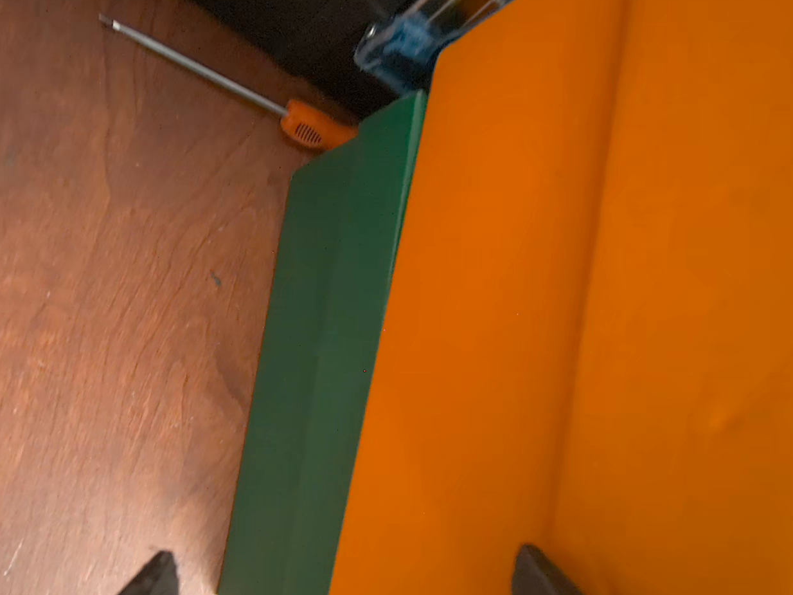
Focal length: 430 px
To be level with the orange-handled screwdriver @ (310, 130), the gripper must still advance 22 cm.
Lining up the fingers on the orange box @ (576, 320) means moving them 5 cm to the right and 4 cm up.
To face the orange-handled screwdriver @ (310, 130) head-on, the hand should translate 2 cm to the left and 6 cm up.
